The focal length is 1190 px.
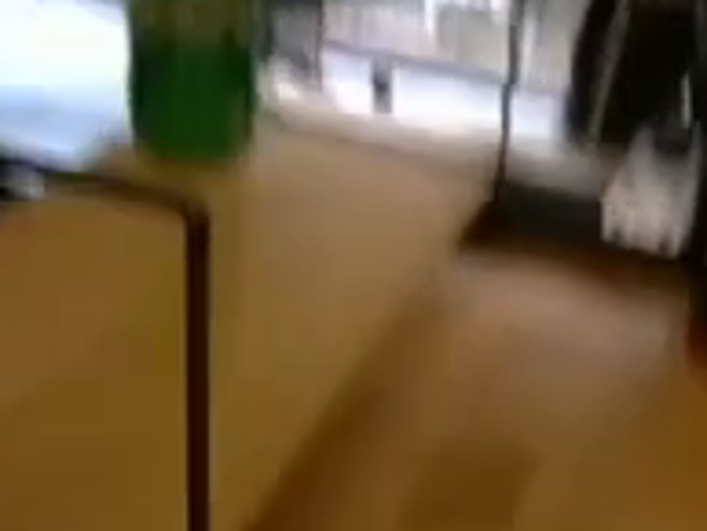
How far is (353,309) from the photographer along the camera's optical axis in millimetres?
567

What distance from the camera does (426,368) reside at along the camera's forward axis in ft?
2.00

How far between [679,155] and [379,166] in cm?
26.7

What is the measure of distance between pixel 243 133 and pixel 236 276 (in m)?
0.14

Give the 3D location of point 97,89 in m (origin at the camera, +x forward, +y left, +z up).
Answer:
(3.418, 0.638, 0.448)

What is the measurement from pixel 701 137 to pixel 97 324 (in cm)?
36.3

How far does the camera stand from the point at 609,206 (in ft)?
2.54

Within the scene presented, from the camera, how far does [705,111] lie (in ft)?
2.23

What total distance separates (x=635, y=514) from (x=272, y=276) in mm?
205

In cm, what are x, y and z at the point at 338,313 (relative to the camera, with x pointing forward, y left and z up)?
(56.2, 0.5, -2.2)

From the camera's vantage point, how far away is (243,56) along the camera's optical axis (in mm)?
671

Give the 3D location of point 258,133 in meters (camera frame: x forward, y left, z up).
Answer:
(0.738, 0.051, 0.075)

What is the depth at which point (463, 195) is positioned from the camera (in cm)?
69.7

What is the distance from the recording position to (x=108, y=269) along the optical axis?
1.890ft

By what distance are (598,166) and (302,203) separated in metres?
0.27

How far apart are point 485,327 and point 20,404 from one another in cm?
26.0

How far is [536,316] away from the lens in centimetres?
66.8

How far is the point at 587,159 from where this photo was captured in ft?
2.80
